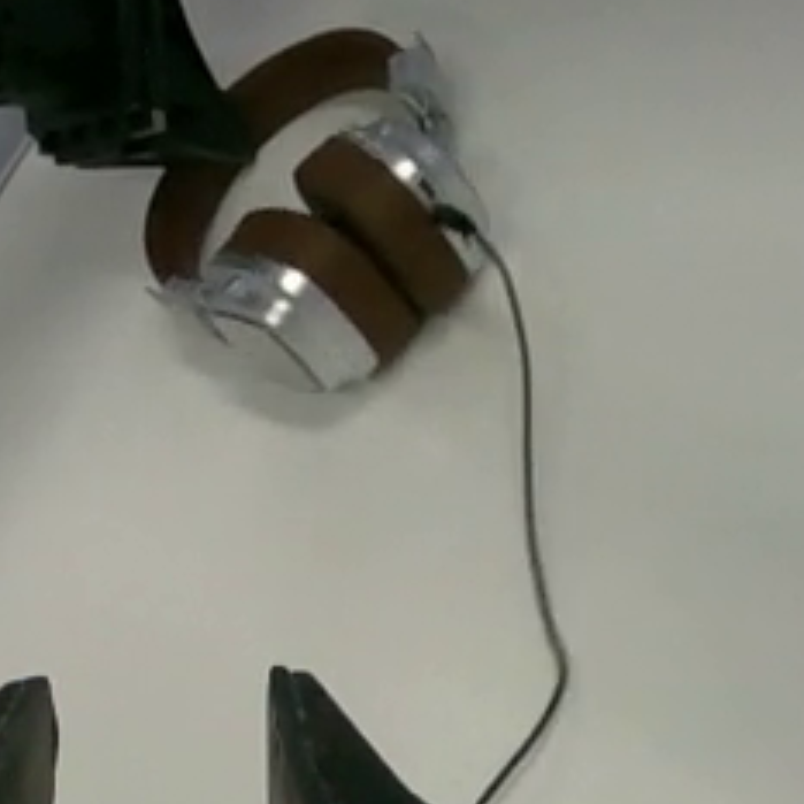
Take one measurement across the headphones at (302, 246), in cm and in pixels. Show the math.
Physical size: about 14.6 cm
Opposite edges: (228, 342), (441, 70)
Size in the image = sqrt((441 - 228)^2 + (342 - 70)^2) = 345 px
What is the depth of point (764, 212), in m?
0.485
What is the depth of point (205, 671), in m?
0.535
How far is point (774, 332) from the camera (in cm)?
45.9
